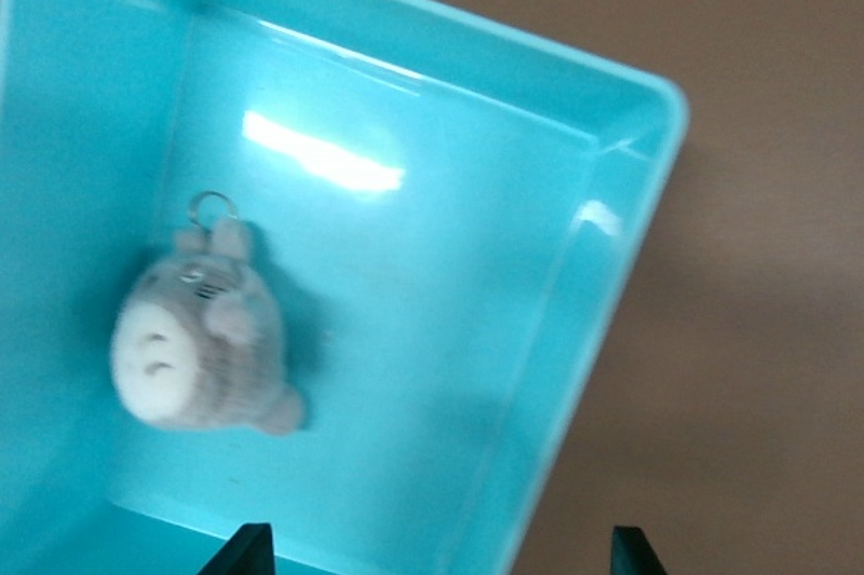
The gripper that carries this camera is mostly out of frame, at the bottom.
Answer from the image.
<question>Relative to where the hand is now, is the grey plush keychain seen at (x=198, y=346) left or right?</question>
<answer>left</answer>
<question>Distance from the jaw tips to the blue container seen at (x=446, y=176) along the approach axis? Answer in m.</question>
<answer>approximately 0.153 m</answer>
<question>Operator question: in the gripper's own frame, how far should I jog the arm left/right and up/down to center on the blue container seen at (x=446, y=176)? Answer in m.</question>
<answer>0.007 m to the left / 0.137 m up</answer>
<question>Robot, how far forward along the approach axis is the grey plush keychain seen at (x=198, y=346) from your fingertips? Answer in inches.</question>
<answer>approximately 3.9 in</answer>
